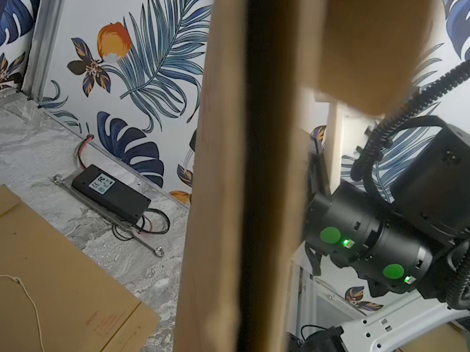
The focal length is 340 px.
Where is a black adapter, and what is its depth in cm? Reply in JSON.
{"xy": [95, 182], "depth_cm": 65.3}
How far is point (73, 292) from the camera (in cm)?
50.6
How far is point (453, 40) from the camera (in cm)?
55.6
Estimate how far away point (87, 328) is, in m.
0.482
